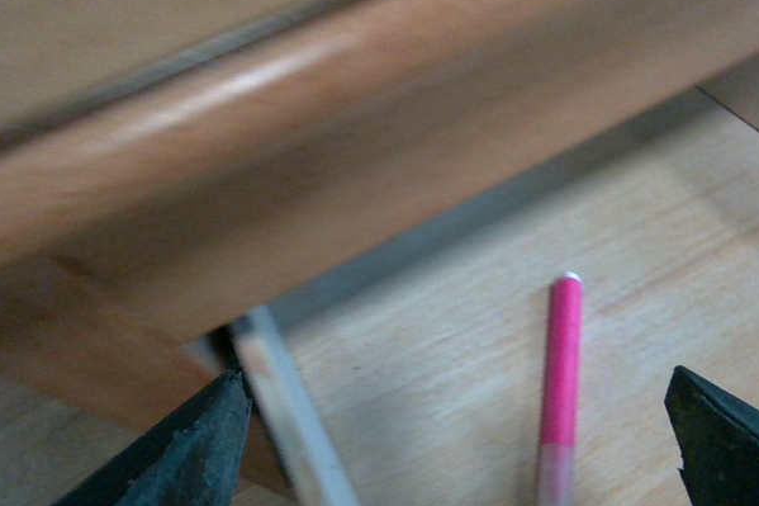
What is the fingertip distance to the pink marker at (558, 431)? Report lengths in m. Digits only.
0.161
